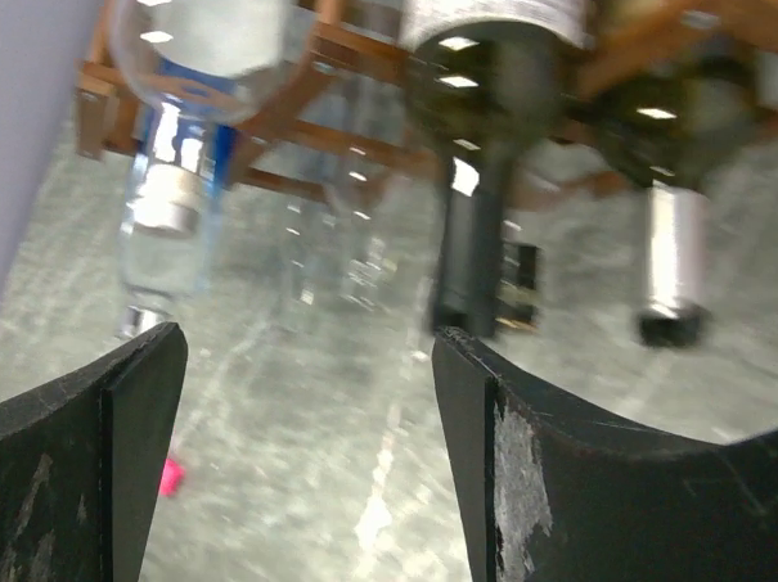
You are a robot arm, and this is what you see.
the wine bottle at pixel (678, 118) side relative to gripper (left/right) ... right
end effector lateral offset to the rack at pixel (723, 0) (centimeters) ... 14.7 to the right
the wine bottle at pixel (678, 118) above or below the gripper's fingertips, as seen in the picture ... above
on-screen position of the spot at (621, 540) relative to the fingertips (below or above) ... below
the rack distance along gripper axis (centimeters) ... 12.1
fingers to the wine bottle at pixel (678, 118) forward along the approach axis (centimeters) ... 13.4
